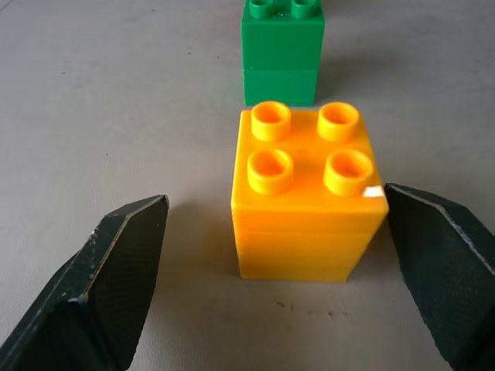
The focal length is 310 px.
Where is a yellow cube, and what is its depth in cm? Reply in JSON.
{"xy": [305, 201], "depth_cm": 6.8}
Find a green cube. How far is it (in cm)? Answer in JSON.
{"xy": [281, 53], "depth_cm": 12.1}
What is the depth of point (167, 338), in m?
0.08
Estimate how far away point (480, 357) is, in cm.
6.1
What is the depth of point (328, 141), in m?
0.08
